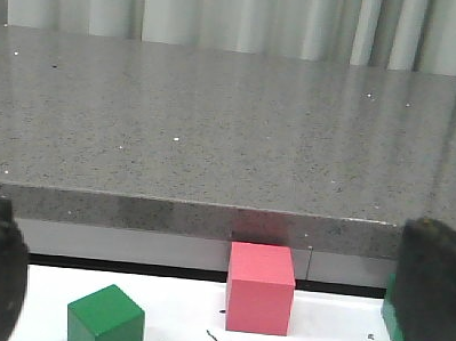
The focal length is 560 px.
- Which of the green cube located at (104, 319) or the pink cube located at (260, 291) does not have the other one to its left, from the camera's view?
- the green cube
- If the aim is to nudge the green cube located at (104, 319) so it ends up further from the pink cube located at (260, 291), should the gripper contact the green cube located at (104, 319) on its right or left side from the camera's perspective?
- right
